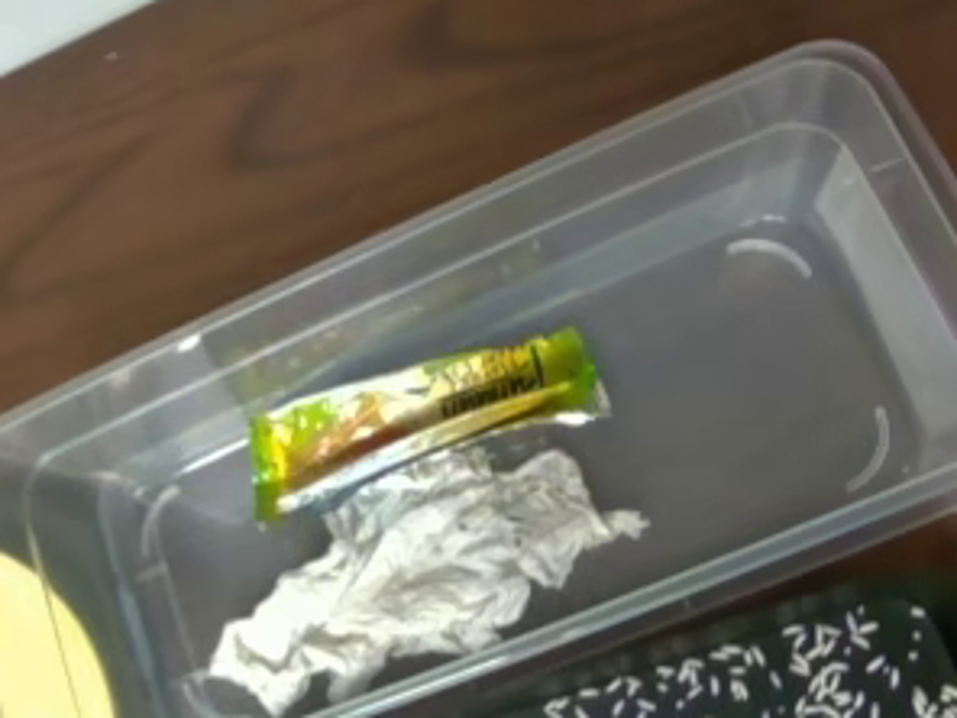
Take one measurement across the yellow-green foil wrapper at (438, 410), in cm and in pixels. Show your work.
Actual size ≈ 13.3 cm
Endpoints: (253, 469), (592, 362)
Size in the image = √((592 − 253)² + (469 − 362)²) = 355 px
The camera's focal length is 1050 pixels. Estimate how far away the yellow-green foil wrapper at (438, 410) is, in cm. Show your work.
Distance from the camera = focal length × actual size / size in the image = 1050 × 13.3 / 355 = 39.3 cm
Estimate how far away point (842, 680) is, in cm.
35.9
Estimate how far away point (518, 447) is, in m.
0.39
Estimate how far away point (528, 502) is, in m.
0.38
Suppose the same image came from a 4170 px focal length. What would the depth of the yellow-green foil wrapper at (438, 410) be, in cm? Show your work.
Distance from the camera = focal length × actual size / size in the image = 4170 × 13.3 / 355 = 156.2 cm
